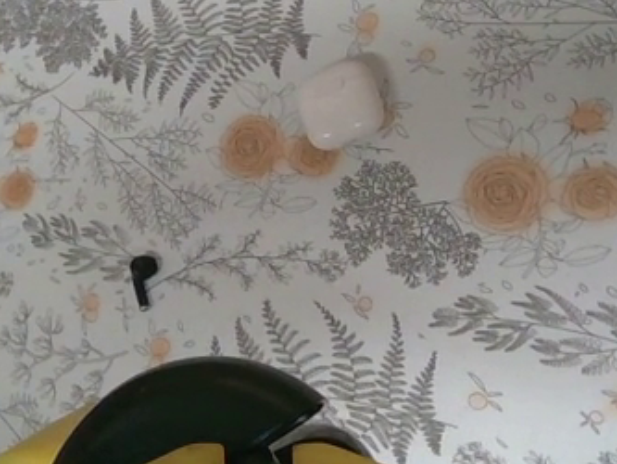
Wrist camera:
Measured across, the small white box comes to 0.044 meters.
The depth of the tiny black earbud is 0.436 meters.
